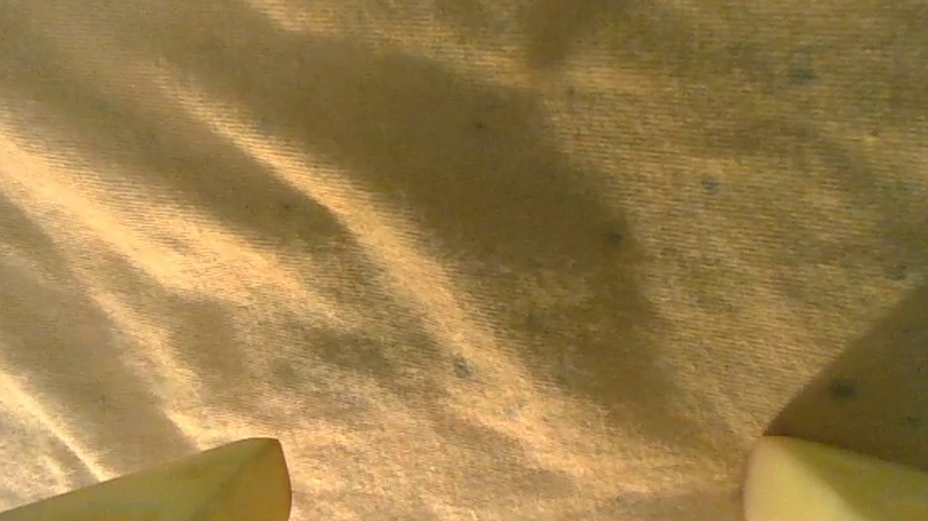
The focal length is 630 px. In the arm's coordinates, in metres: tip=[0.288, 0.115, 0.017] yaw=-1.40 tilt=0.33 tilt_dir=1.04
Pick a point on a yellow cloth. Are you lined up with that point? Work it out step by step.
Yellow cloth: pixel (476, 173)
Spot straight below the gripper: (530, 441)
Gap right in the image ≈ -0.007 m
Gap up in the image ≈ 0.043 m
Image right, in the arm's axes = (cos(yaw), sin(yaw)) = (cos(-1.40), sin(-1.40)) = (0.170, -0.985)
Image up, in the arm's axes = (-sin(yaw), cos(yaw)) = (0.985, 0.170)
Move = gap right × image right + gap up × image up = -0.007 × (0.170, -0.985) + 0.043 × (0.985, 0.170) = (0.041, 0.014) m
New position = tip + move = (0.288, 0.115) + (0.041, 0.014) = (0.329, 0.129) m
Distance to move = √(0.041² + 0.014²) = 0.043 m
Lined up (within 0.02 m)? 0.043 ≥ 0.02, so no
